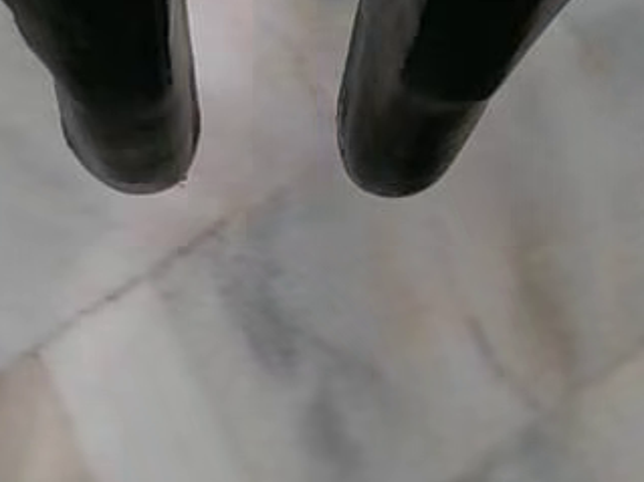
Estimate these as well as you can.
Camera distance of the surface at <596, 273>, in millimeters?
That's 667 millimeters.

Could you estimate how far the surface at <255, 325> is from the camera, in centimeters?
63.8 centimeters.

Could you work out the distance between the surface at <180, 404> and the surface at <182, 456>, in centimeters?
About 4.1 centimeters.

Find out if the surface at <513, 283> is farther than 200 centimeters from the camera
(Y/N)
N

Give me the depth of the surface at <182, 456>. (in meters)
0.634 meters, roughly.

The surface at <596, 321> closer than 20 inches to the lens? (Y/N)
N

